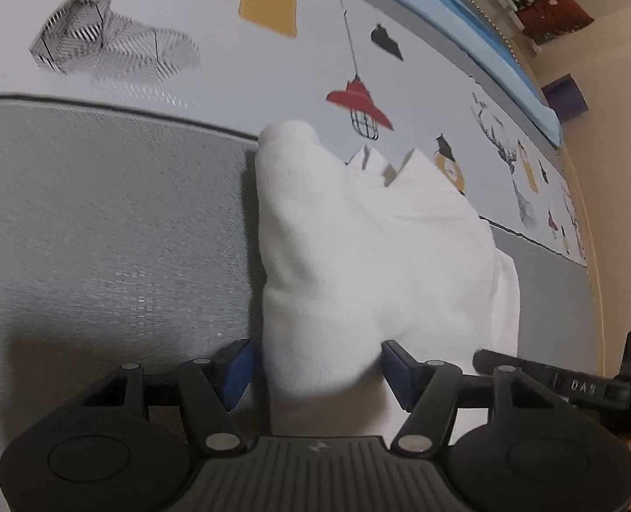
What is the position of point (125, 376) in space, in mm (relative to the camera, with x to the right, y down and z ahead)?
(-58, 36, 83)

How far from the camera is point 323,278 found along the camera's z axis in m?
0.144

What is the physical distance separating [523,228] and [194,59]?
51.0 cm

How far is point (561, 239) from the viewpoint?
64.4 cm

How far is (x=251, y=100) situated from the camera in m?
0.203

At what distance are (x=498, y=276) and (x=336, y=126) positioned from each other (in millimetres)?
178

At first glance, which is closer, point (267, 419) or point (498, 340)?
point (267, 419)

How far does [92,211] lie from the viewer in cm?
13.1

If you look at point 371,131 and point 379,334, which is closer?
point 379,334

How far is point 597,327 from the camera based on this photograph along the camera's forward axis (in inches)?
33.22

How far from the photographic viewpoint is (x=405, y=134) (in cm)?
30.4

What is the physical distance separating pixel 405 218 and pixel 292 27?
21.0cm

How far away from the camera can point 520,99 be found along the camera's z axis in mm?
703

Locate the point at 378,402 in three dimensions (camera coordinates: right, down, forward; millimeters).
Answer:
(31, 71, 145)

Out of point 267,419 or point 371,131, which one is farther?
point 371,131

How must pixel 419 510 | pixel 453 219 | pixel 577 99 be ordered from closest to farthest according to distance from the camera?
pixel 419 510, pixel 453 219, pixel 577 99

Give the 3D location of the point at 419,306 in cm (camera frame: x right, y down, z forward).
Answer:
(5.9, 2.9, 17.9)

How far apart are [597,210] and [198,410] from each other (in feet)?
5.292

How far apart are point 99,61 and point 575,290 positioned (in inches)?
39.23

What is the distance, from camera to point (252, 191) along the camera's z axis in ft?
0.614

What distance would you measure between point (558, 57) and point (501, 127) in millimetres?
1181

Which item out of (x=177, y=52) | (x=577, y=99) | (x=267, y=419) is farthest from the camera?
(x=577, y=99)

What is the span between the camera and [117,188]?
5.55 inches
